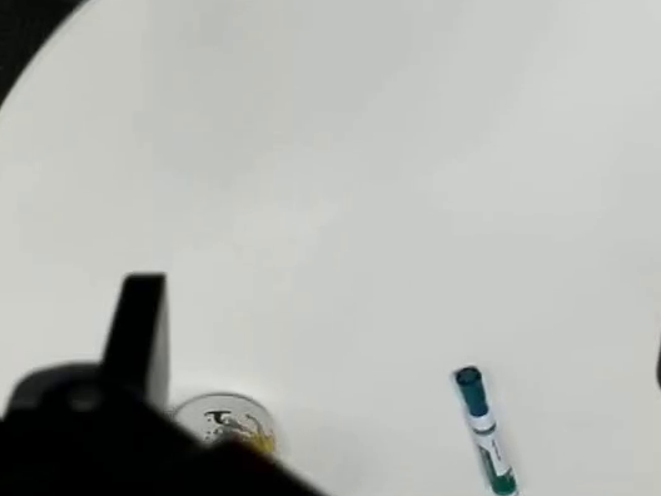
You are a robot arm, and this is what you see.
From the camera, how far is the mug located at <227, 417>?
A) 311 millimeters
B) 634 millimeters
B
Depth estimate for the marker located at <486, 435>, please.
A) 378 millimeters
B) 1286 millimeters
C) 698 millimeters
C
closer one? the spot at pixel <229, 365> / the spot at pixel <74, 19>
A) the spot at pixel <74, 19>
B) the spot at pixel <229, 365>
A
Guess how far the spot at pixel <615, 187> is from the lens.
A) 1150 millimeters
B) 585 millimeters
B
